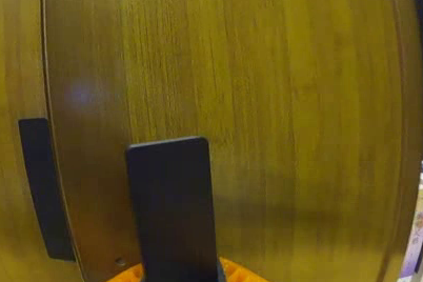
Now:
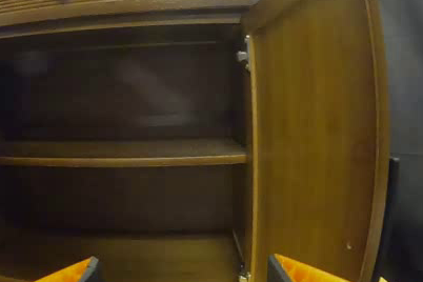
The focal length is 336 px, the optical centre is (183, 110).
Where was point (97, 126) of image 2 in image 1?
hidden
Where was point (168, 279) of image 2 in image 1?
out of view
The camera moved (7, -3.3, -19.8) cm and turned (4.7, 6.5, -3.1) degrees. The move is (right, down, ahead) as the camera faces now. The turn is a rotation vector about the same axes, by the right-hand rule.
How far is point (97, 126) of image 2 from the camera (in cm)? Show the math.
In image 1: hidden, so can't triangulate
Depth ≈ 81.1 cm
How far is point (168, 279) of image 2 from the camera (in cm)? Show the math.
In image 1: out of view, so can't triangulate
Depth ≈ 55.9 cm
